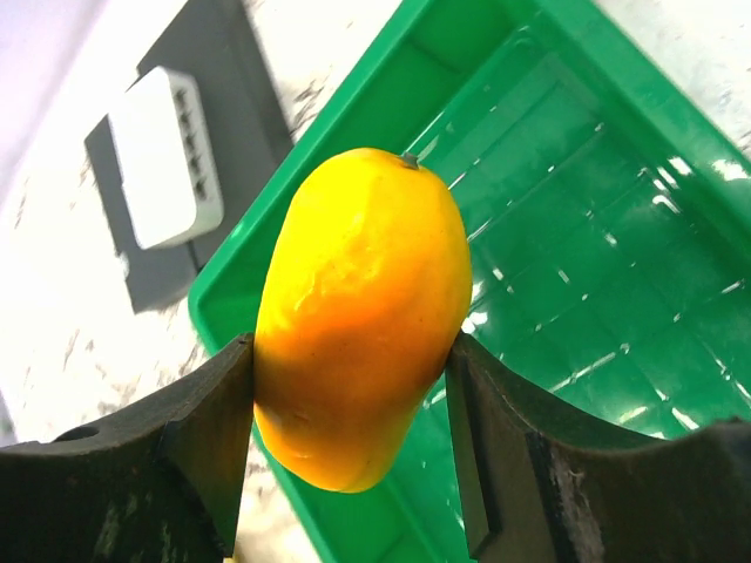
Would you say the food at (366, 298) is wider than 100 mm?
No.
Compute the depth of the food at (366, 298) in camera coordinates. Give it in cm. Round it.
Around 11 cm.
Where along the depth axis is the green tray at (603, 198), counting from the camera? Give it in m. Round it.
Estimated at 0.20 m.
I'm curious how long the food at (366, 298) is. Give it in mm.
Probably 99 mm.
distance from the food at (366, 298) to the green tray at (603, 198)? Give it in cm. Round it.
roughly 14 cm
